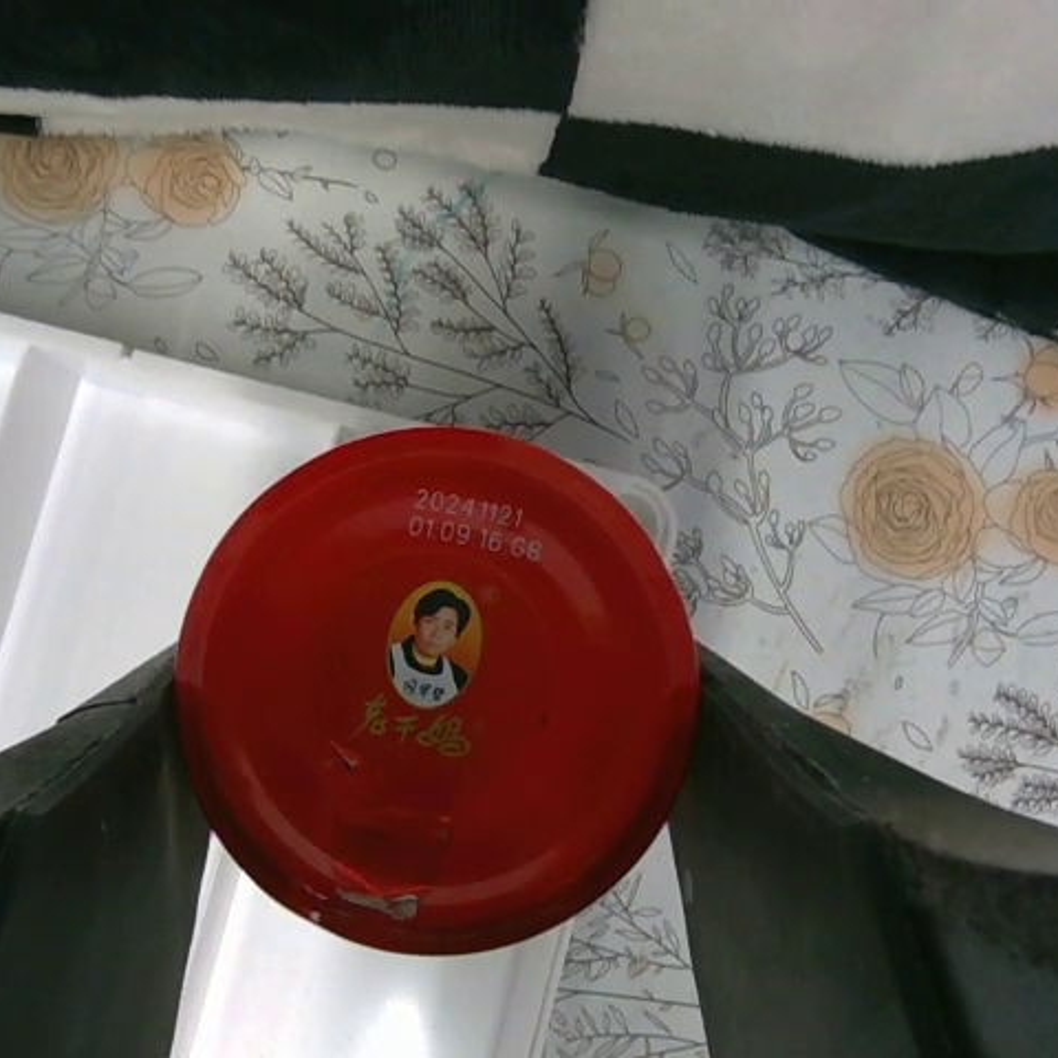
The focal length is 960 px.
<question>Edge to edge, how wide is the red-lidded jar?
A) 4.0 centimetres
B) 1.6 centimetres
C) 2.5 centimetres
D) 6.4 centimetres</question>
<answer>D) 6.4 centimetres</answer>
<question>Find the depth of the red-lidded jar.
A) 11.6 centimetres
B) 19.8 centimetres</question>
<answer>A) 11.6 centimetres</answer>
